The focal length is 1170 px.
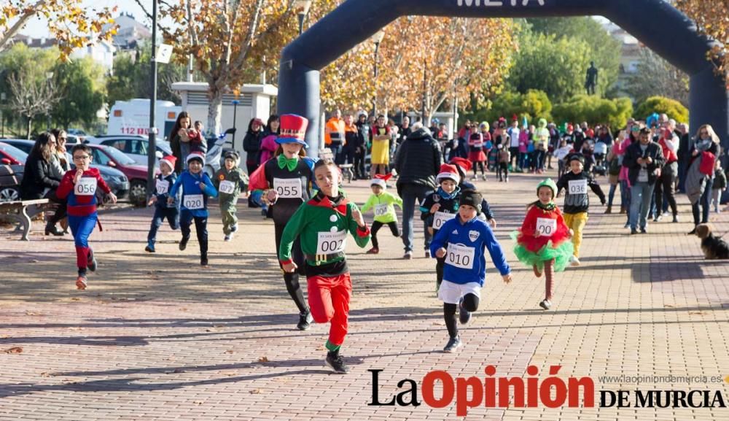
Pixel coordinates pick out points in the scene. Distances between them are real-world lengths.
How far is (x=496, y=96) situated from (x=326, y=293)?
62.9 metres

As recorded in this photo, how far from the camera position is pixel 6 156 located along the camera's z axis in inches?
864

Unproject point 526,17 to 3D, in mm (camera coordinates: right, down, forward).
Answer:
(2815, -3352, 20234)

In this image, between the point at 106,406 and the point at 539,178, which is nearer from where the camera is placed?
the point at 106,406

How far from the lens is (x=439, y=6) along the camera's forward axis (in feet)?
64.5

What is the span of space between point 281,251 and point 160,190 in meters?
8.09

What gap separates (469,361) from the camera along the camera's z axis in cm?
898

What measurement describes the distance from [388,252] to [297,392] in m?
9.29

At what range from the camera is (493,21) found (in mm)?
54188

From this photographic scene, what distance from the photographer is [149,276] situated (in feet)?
45.3

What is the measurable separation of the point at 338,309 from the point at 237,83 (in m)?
18.5

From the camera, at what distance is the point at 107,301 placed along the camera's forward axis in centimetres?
1181

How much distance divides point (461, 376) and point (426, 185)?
7.40 meters

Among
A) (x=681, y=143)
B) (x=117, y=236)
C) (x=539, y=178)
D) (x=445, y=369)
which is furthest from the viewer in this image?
(x=539, y=178)

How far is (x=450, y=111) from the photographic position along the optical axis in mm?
65750

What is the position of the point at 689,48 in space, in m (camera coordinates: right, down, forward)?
(5.67, -2.82, 20.30)

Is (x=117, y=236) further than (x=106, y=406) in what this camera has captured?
Yes

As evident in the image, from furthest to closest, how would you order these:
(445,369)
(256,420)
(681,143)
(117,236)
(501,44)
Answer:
(501,44)
(681,143)
(117,236)
(445,369)
(256,420)

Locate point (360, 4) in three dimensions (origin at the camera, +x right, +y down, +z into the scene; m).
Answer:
(-0.07, -3.50, 19.83)

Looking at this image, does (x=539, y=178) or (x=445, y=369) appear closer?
(x=445, y=369)

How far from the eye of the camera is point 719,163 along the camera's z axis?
21438 mm

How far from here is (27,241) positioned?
1719 cm

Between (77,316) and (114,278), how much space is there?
2626mm
